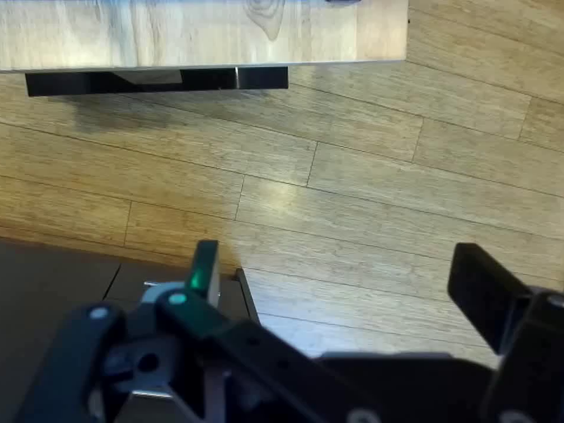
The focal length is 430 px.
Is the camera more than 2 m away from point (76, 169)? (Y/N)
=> N
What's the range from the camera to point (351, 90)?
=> Roughly 1.22 m
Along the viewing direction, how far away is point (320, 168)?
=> Roughly 1.26 m
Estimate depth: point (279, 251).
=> Roughly 1.29 m
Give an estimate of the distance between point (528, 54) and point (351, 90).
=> Roughly 0.54 m
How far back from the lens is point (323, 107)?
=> Roughly 1.22 m
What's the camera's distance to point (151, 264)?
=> Roughly 1.20 m
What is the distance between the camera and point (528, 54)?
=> Roughly 1.30 m
